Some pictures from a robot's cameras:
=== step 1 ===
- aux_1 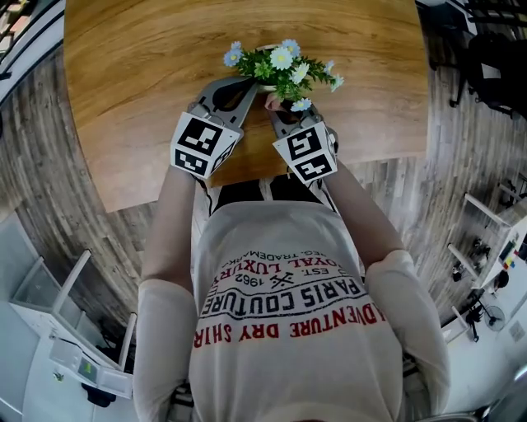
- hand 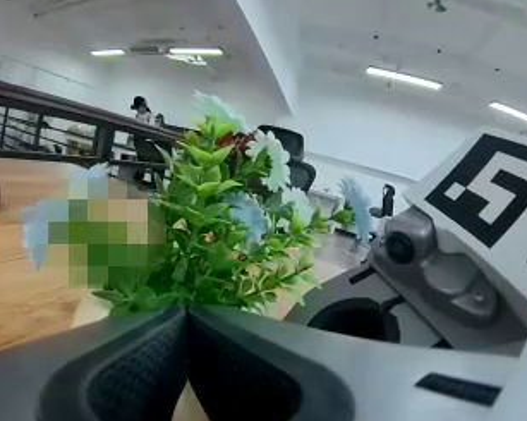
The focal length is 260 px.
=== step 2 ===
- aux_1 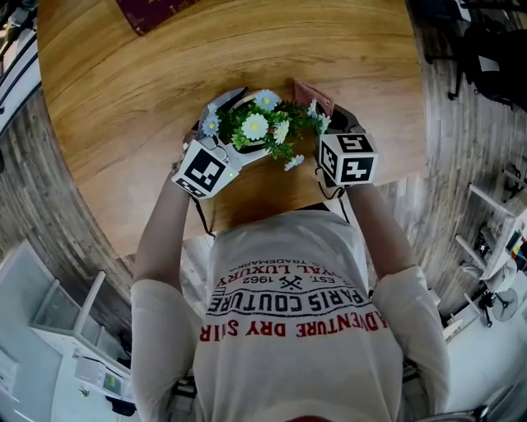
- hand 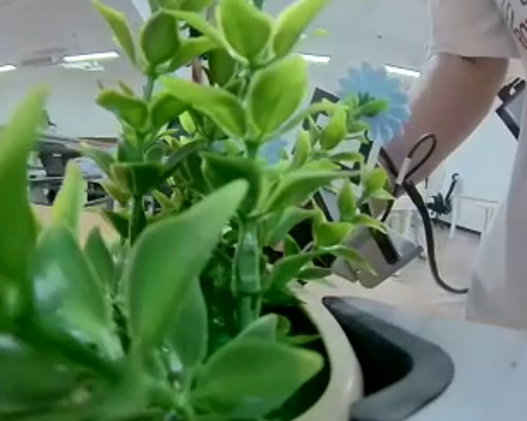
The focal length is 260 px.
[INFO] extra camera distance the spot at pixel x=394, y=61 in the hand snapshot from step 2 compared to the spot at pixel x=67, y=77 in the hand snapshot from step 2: 923 mm
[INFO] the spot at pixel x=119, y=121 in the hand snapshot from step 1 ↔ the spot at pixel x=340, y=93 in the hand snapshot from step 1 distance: 4707 mm
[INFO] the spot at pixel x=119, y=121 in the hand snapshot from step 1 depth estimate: 955 mm
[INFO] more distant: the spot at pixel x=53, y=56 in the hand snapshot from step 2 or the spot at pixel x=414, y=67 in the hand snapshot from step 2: The spot at pixel x=414, y=67 in the hand snapshot from step 2
